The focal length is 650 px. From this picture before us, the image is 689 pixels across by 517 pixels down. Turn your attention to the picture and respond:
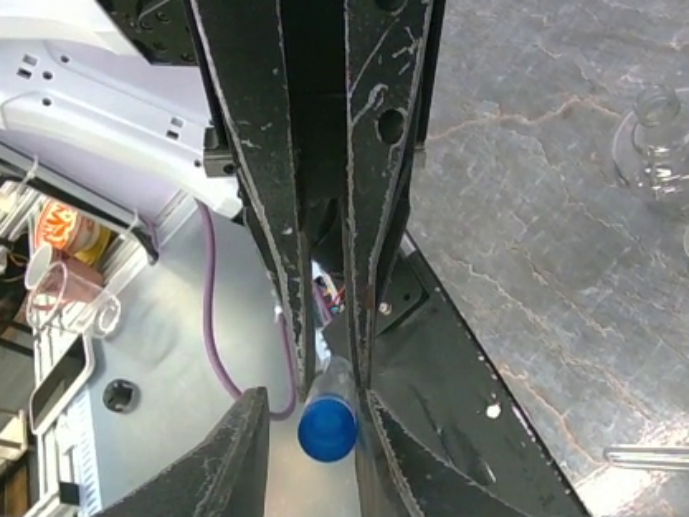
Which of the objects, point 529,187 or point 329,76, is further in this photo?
point 529,187

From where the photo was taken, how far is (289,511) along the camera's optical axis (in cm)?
53.3

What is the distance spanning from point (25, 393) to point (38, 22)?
277.0cm

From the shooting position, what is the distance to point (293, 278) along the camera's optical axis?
184 millimetres

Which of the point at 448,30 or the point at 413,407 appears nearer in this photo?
the point at 413,407

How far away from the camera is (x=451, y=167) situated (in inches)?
22.90

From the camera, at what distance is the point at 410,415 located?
0.50m

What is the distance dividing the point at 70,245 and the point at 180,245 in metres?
0.22

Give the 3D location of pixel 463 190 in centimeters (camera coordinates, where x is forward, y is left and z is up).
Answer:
(56.2, -10.1, 5.7)

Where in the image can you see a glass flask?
(679, 147)

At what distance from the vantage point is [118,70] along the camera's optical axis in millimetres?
471

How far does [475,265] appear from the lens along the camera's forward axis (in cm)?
52.2

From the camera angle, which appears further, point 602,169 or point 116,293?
point 116,293

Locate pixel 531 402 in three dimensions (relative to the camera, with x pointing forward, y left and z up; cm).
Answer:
(44.3, -12.9, -10.0)

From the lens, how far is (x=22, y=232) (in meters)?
1.25

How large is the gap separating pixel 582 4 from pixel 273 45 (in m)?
0.48

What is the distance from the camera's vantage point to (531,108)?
21.72 inches

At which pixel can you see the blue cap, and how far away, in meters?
(327, 430), 0.135 meters

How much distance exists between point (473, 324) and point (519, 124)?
0.579ft
